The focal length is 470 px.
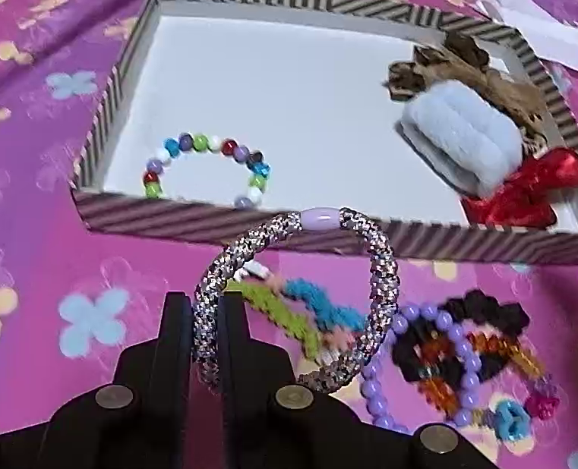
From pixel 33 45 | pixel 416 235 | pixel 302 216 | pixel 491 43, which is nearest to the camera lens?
pixel 302 216

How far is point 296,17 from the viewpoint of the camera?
1.199 feet

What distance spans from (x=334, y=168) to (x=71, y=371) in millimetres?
190

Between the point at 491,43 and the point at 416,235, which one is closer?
the point at 416,235

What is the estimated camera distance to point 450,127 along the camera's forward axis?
276 millimetres

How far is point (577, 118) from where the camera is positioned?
1.212 ft

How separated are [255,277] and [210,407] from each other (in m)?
0.069

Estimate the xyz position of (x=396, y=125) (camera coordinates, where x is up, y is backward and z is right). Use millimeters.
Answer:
(75, -319, 77)

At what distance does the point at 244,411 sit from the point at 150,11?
338 mm

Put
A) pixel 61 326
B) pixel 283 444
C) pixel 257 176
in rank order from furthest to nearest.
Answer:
pixel 257 176
pixel 61 326
pixel 283 444

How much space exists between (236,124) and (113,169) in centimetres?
8.6

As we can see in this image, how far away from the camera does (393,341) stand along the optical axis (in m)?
0.223

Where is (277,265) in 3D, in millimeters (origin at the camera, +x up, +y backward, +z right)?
(-16, -247, -6)

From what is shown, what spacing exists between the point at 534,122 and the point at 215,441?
30.8 cm

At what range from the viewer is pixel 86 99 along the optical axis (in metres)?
0.298

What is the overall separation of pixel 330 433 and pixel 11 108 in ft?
1.038

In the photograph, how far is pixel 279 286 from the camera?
0.233 meters

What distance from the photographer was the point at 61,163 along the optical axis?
0.263 m

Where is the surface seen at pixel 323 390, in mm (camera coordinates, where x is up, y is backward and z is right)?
(-45, -130, 11)

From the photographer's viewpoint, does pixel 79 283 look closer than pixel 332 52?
Yes

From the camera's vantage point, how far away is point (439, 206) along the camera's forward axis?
0.932 ft

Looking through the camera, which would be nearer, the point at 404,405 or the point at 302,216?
the point at 302,216

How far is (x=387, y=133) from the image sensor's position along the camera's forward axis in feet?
1.028
